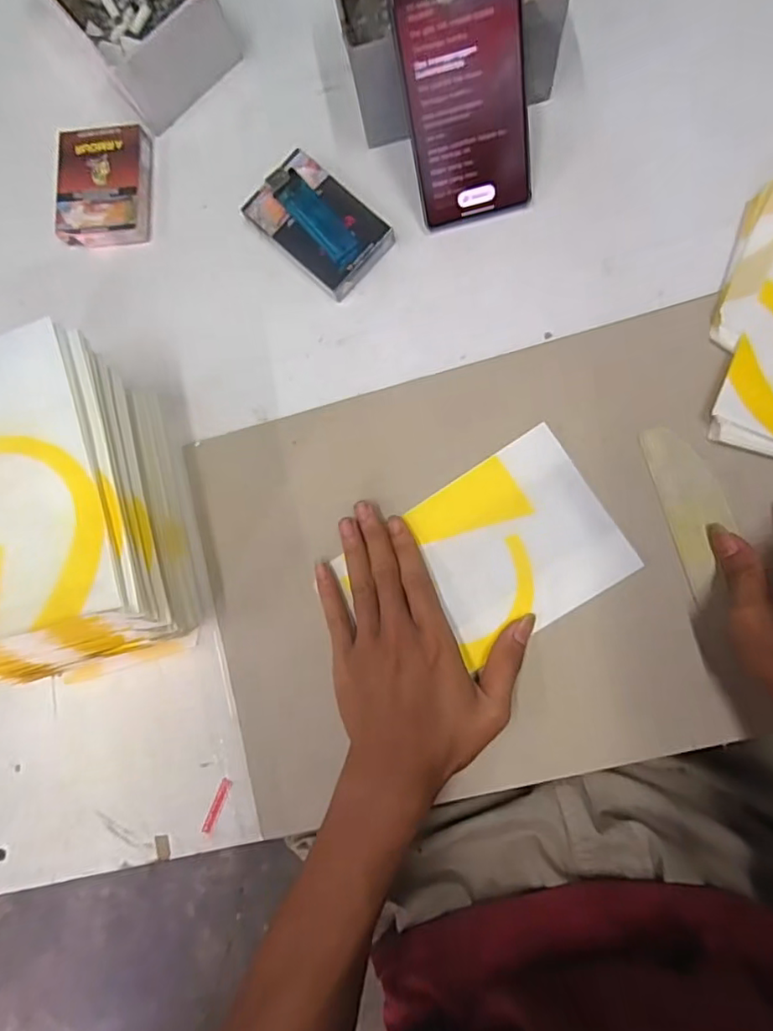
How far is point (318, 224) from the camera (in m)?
0.393
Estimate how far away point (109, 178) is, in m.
0.426
